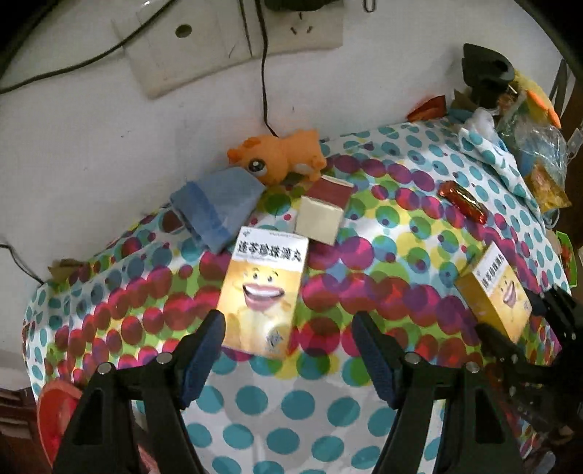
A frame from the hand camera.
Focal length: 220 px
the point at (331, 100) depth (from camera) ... 19 cm.
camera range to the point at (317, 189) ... 15 cm.
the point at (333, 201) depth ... 14 cm.
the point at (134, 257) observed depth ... 19 cm.
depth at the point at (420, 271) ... 17 cm.
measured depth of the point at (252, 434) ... 13 cm.
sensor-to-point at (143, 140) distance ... 14 cm.
